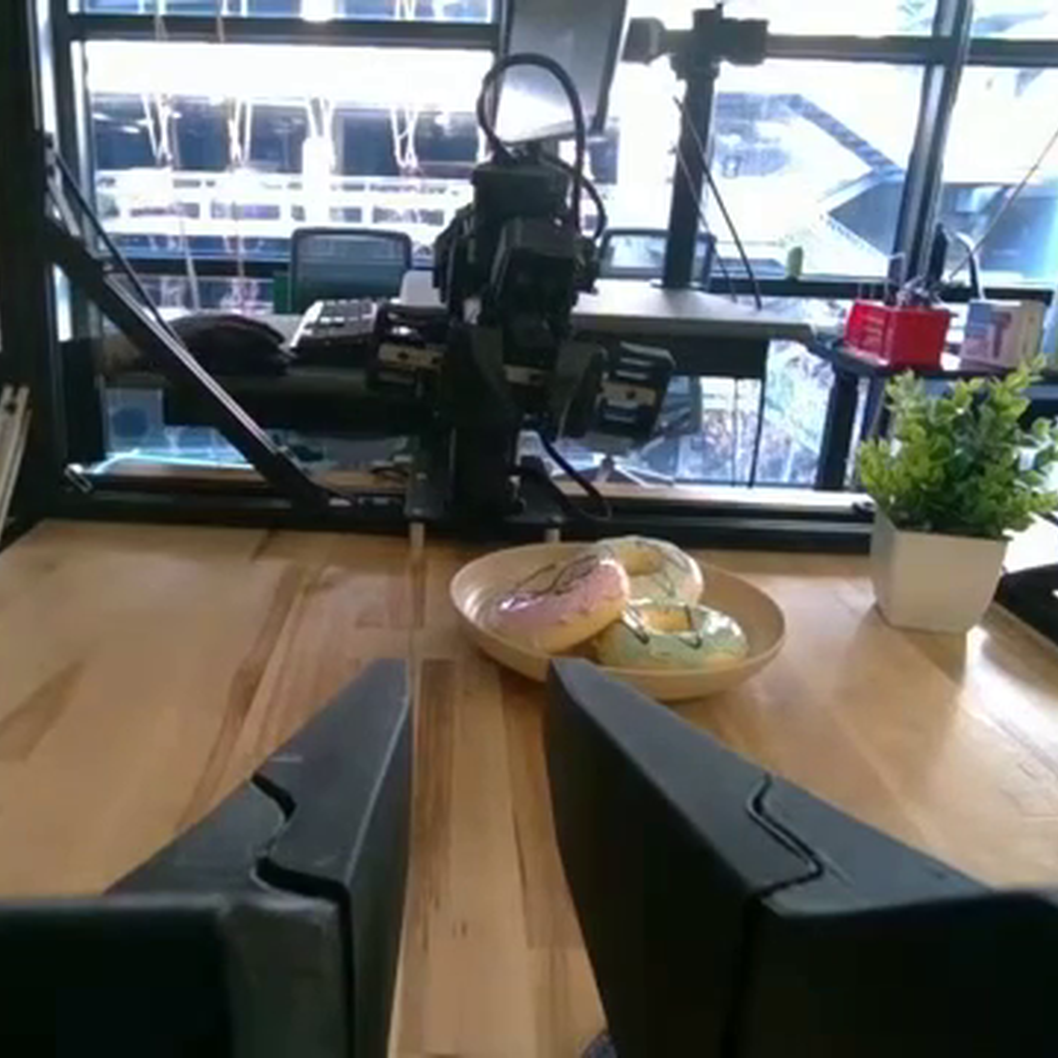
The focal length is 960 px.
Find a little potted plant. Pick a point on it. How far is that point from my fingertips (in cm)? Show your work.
Where the fingertips would meet: at (496, 695), depth ≈ 10.9 cm
Little potted plant: at (956, 474), depth ≈ 59.0 cm
Ahead = object depth - fingertip depth = 59.0 - 10.9 = 48.1 cm
Right of the fingertips ≈ 33.3 cm
Down from the fingertips ≈ -5.5 cm
Total distance = √(ahead² + right² + down²) = √(48.1² + 33.3² + (-5.5)²) = 58.8 cm
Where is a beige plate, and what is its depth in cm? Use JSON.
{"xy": [486, 577], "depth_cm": 62.2}
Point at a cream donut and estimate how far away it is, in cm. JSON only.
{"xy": [662, 571], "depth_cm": 60.0}
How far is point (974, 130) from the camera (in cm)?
317.1
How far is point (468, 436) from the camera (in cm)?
74.9
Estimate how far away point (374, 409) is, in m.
1.07
